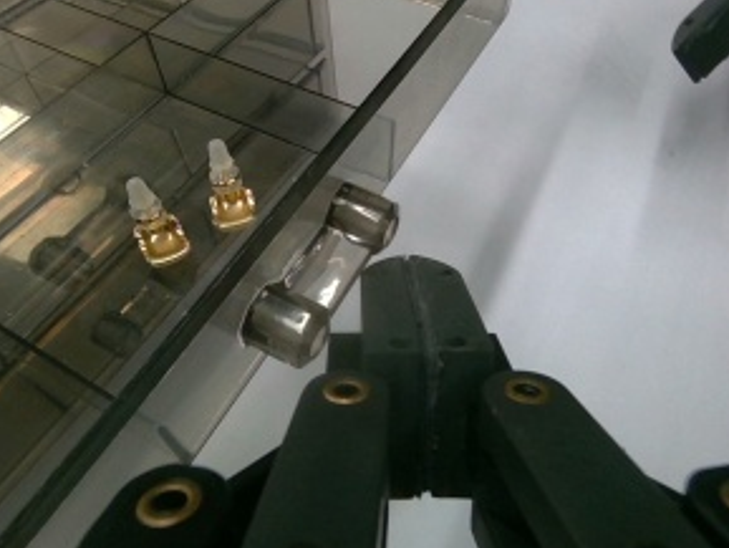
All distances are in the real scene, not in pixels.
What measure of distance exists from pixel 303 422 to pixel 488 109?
20.9cm

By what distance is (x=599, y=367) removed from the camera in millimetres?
173

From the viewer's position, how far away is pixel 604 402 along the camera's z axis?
16.7cm

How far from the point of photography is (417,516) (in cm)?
14.8

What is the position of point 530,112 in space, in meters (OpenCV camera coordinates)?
(0.073, -0.071, 0.242)

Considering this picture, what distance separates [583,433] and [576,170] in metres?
0.18

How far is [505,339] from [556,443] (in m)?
0.12

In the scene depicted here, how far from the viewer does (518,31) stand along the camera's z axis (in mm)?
277

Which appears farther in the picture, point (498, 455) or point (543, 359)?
point (543, 359)

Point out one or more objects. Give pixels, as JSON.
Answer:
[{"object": "clear barrel-shaped latch", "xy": [316, 284]}]

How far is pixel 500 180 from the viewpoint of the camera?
219mm

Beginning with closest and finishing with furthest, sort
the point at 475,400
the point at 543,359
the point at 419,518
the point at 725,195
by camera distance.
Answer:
the point at 475,400 → the point at 419,518 → the point at 543,359 → the point at 725,195

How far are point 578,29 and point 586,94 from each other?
2.10 inches

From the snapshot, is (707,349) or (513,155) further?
(513,155)

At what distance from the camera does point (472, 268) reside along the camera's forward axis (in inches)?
7.66

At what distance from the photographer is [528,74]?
257 mm

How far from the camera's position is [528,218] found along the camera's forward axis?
207 mm

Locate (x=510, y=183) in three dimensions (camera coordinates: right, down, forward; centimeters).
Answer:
(5.8, -3.6, 21.8)
